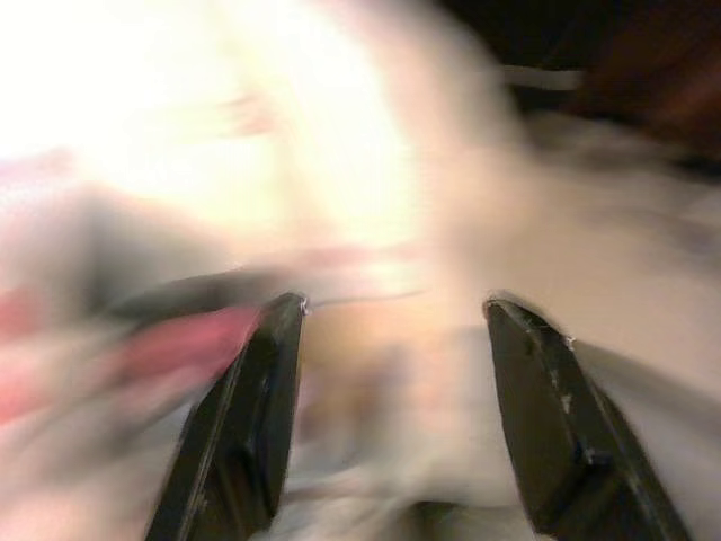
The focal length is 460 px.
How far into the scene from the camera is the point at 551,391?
7.6 cm

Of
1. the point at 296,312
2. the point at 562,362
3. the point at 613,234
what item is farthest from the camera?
the point at 613,234

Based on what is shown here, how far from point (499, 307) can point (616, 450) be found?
0.041m

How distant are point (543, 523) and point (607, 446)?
20mm

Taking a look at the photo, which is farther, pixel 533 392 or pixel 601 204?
pixel 601 204

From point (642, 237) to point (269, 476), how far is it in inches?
36.98

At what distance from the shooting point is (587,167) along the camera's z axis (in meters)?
0.865

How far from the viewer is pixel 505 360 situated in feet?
0.320

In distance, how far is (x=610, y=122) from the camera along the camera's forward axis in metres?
0.881

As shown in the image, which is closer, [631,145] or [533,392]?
[533,392]

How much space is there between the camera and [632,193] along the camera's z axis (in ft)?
2.870

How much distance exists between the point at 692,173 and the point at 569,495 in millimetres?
1028

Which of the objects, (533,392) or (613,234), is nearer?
(533,392)

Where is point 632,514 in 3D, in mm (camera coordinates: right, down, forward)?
(36, 32, 62)

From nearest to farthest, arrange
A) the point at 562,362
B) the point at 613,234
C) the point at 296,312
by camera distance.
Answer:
the point at 562,362, the point at 296,312, the point at 613,234

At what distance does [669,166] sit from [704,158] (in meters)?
0.054

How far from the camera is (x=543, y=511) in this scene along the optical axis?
7.7 cm

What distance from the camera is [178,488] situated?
0.064 meters

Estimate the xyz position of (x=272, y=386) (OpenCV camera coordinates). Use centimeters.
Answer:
(-1.6, 2.0, 7.9)

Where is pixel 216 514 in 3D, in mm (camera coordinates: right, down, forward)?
(-21, 34, 64)

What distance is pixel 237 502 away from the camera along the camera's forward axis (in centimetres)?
6.9

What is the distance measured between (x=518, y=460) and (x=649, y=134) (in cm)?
98.5

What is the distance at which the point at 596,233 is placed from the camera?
840mm
